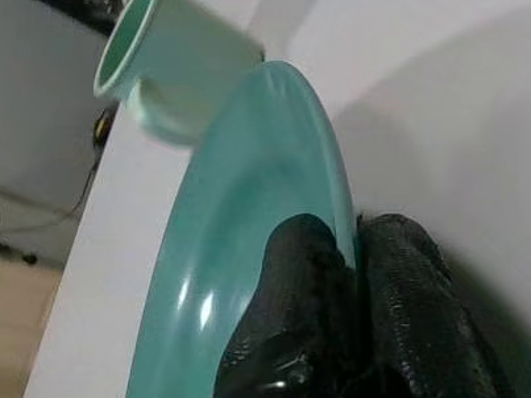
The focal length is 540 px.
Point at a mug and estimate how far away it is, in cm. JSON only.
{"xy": [174, 59], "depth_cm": 30.6}
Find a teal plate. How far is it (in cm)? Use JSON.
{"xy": [265, 165], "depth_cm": 19.1}
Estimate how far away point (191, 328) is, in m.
0.24
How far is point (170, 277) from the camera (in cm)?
25.0
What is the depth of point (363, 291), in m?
0.08
